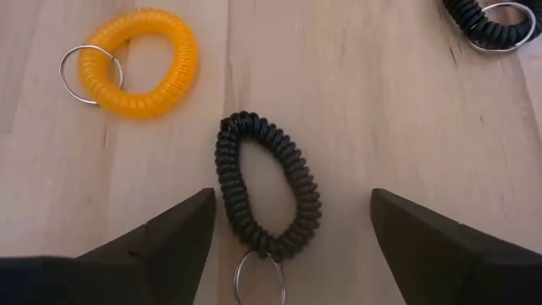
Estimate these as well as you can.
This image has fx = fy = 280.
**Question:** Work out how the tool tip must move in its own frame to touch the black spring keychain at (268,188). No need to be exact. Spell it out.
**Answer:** left eleven millimetres, then up four millimetres, then forward two millimetres

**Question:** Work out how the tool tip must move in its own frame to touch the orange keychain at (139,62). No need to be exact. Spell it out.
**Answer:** left sixty-eight millimetres, then up fifty-one millimetres, then forward thirty-one millimetres

